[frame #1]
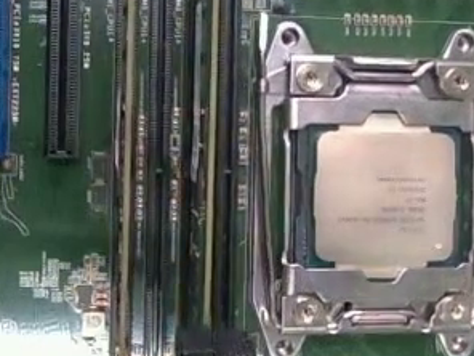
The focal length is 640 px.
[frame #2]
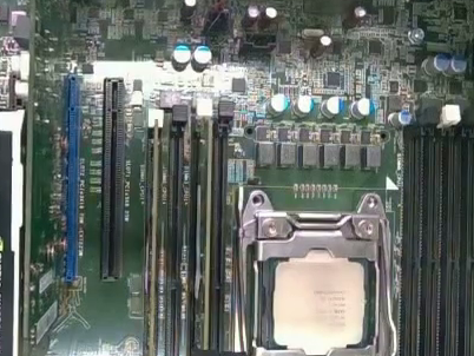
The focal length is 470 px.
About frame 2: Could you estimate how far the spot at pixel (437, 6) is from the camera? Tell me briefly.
I'd estimate 244 millimeters.
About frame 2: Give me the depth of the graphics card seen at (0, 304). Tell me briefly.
That's 135 millimeters.
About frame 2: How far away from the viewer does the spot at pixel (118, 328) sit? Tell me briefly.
Depth: 209 millimeters.
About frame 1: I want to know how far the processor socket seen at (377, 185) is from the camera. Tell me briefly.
The depth is 195 millimeters.
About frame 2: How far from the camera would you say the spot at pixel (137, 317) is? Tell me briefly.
About 210 millimeters from the camera.
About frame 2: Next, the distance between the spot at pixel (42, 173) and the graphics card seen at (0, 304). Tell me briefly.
Approximately 44 millimeters.
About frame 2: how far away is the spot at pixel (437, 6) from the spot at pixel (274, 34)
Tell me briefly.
My estimate is 90 millimeters.
